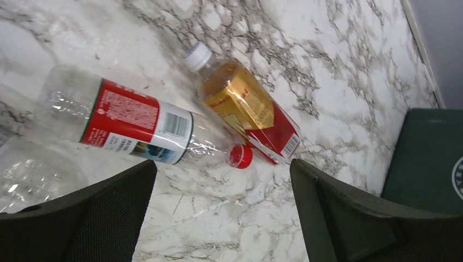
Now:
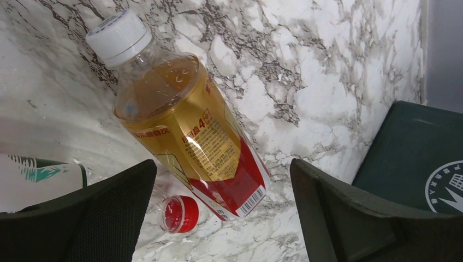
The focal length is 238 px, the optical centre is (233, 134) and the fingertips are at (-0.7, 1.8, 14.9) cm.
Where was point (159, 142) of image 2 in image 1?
[226, 106]
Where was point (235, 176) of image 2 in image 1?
[274, 125]
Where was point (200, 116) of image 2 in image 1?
[244, 86]
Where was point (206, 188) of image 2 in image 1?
[257, 135]
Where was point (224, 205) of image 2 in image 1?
[271, 148]
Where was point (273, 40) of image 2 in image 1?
[291, 53]
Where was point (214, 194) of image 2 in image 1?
[263, 139]
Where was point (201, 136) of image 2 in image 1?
[247, 98]
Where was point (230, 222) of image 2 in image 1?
[271, 195]
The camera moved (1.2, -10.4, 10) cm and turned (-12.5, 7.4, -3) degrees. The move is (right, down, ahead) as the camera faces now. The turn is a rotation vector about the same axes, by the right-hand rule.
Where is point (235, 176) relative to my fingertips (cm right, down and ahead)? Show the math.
Match in image 1: (274, 125)
Lens distortion: small
Corrected for the turn = (274, 125) rotated by (12.5, -7.4, 3) degrees = (245, 74)
Parallax in y = 74 - 176 = -102 px
Pixels from centre = 74 - 134 = -60 px
Depth = (focal length * move down - pixels from centre * move ahead) / parallax = (238 * (-10.4) - (-60) * 10) / (-102) = (-2475.2 - (-600)) / (-102) = -1875.2 / (-102) = 18.4 cm
Right of the camera = (x - centre x) * depth / focal length = (235 - 233) * 18.4 / 238 = 0.2 cm
Down from the camera = (y - centre y) * depth / focal length = (176 - 134) * 18.4 / 238 = 3.2 cm
From the fingertips = (right, down, depth) - fingertips = (0.2, 3.2, 18.4) - (-0.7, 1.8, 14.9) = (0.9, 1.4, 3.5) cm
Between the fingers? no
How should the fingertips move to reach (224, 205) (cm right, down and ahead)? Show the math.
Match in image 1: (271, 148)
Lens distortion: small
Corrected for the turn = (271, 148) rotated by (12.5, -7.4, 3) degrees = (241, 97)
Parallax in y = 97 - 205 = -108 px
Pixels from centre = 97 - 134 = -37 px
Depth = (focal length * move down - pixels from centre * move ahead) / parallax = (238 * (-10.4) - (-37) * 10) / (-108) = (-2475.2 - (-370)) / (-108) = -2105.2 / (-108) = 19.5 cm
Right of the camera = (x - centre x) * depth / focal length = (224 - 233) * 19.5 / 238 = -0.7 cm
Down from the camera = (y - centre y) * depth / focal length = (205 - 134) * 19.5 / 238 = 5.8 cm
From the fingertips = (right, down, depth) - fingertips = (-0.7, 5.8, 19.5) - (-0.7, 1.8, 14.9) = (0.0, 4.0, 4.6) cm
Between the fingers? no
